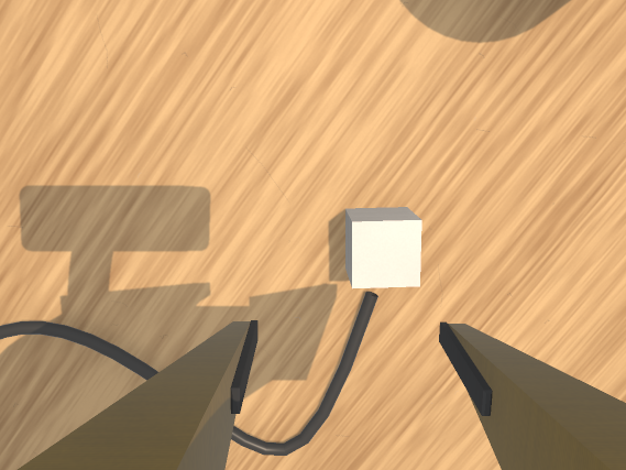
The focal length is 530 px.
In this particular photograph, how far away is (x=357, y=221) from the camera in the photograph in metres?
0.195

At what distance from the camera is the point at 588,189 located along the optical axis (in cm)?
22.2

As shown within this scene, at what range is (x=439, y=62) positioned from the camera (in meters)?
0.208

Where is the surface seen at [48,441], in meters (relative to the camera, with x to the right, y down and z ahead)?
(-0.119, 0.093, 0.240)

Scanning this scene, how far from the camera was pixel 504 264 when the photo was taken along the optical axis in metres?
0.229

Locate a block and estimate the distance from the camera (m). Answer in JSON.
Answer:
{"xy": [383, 247], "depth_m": 0.198}

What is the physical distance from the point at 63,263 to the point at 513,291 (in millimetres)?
192

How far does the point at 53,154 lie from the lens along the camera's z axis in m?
0.210

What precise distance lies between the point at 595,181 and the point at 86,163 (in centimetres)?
21.0

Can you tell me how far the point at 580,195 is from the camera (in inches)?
8.77

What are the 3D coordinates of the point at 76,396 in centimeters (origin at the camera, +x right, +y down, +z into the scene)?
(-10.5, 7.2, 23.6)

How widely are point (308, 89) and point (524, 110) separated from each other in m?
0.088

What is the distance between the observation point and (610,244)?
0.228m

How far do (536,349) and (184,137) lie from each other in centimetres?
17.9

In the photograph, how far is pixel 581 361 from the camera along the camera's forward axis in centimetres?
24.1
